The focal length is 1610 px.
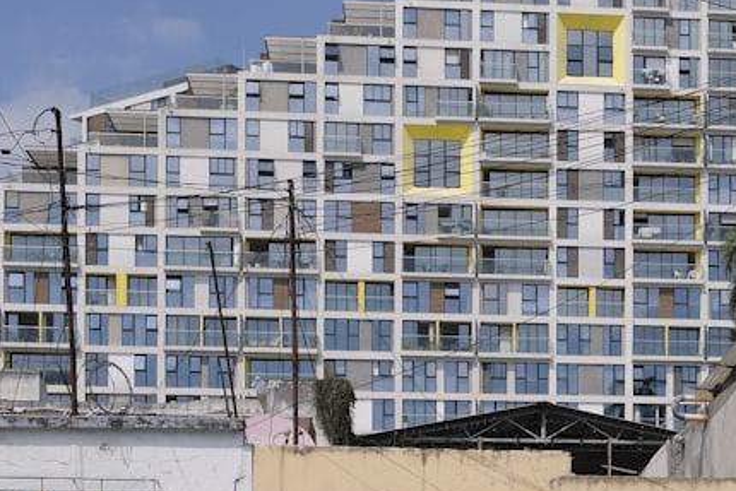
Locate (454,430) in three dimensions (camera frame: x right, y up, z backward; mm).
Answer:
(1660, -3569, -30931)

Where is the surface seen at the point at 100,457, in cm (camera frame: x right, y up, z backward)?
(-232, -185, -1421)

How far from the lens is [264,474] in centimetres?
1419

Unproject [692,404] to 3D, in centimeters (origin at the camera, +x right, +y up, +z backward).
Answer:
(604, -296, -2951)

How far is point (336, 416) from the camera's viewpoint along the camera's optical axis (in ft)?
101

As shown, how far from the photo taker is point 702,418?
26747 millimetres

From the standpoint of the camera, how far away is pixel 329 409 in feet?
101

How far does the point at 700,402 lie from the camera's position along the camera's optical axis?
92.0ft

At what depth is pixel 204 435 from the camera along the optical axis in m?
14.2

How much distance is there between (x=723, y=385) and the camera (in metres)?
25.8

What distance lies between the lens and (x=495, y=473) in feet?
46.5

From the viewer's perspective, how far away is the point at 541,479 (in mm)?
14135
